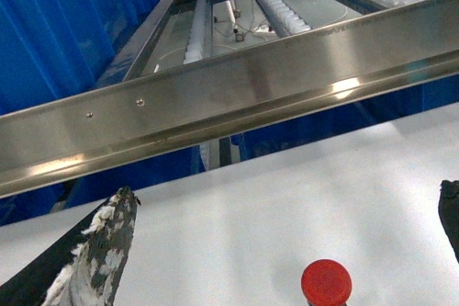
- the red button observed depth (cm): 28.0
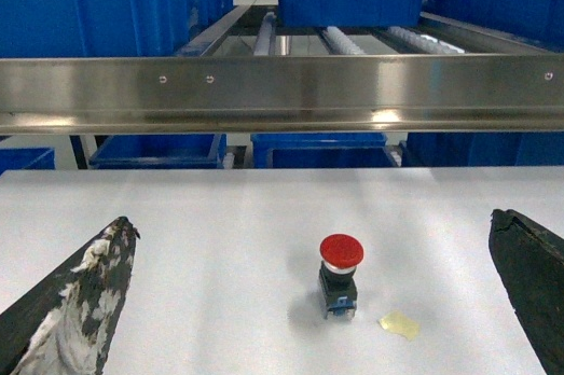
- the red button observed depth (cm): 38.1
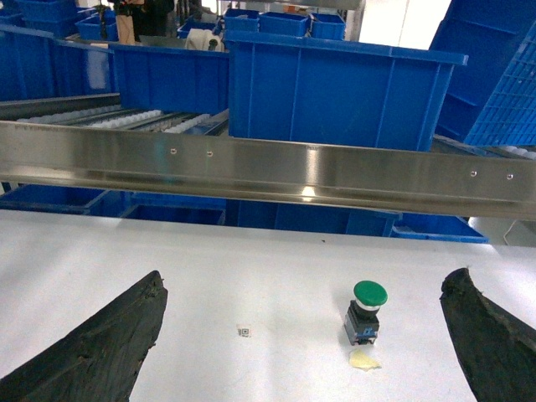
- the green cap observed depth (cm): 38.2
